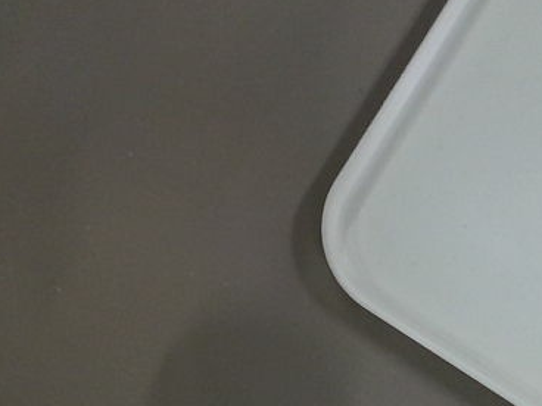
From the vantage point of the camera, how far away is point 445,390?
0.27 metres

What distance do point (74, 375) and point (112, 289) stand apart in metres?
0.04

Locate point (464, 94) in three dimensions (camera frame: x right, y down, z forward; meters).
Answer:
(0.080, -0.044, 0.288)

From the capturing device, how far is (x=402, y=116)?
0.924 feet

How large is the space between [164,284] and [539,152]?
0.536ft

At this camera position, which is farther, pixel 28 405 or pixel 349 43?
pixel 349 43

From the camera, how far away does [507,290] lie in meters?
0.28

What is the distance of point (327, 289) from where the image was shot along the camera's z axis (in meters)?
0.27

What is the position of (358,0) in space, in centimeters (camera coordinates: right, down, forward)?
(3.6, -8.3, 28.9)

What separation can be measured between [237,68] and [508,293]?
14.2 centimetres

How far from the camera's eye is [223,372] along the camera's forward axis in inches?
10.17

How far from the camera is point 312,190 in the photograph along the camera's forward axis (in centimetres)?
27.4

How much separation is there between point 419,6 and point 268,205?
105mm

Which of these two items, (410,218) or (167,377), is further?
(410,218)

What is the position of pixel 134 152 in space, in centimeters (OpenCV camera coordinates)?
(-5.3, -2.0, 26.7)

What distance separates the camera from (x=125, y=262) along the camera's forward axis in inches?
10.24

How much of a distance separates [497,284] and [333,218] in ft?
0.24

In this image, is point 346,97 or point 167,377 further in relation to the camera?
point 346,97

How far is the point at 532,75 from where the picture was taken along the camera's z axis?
0.963 ft

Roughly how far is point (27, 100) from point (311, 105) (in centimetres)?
11.1

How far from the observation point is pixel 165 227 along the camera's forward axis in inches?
10.40
